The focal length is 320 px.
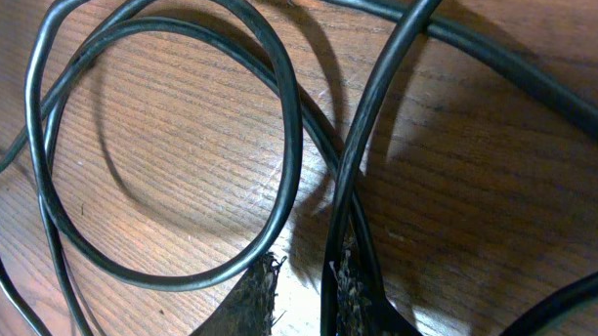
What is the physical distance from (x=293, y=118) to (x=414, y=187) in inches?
1.44

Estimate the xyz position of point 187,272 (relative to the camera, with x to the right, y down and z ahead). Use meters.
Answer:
(-0.046, 0.043, 0.131)

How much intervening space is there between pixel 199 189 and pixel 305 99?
5.5cm

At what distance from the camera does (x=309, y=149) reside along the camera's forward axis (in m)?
0.094

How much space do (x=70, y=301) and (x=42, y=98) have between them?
0.112 metres

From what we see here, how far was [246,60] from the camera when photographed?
96 mm

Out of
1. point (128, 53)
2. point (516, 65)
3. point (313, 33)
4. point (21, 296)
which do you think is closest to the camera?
point (516, 65)

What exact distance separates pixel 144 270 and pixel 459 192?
13.6 cm

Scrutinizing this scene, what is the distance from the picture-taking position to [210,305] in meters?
0.128

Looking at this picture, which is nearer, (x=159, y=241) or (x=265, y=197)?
(x=265, y=197)

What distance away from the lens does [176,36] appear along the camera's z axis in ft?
0.359

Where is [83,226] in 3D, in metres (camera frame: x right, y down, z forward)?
(-0.111, 0.030, 0.162)

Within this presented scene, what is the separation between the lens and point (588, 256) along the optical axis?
0.225 ft

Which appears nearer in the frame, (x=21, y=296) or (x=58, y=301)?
(x=58, y=301)

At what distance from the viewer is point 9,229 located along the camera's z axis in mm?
205

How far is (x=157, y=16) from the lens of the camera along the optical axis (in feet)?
0.365

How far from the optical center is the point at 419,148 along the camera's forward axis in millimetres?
80

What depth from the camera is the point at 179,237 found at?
129 mm

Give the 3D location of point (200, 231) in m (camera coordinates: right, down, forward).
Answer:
(-0.038, 0.025, 0.122)

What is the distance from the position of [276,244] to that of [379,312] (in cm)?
4.5

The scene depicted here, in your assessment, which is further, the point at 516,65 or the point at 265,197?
the point at 265,197

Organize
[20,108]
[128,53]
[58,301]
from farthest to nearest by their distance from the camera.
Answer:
[58,301] > [20,108] > [128,53]

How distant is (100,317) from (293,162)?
0.162 m
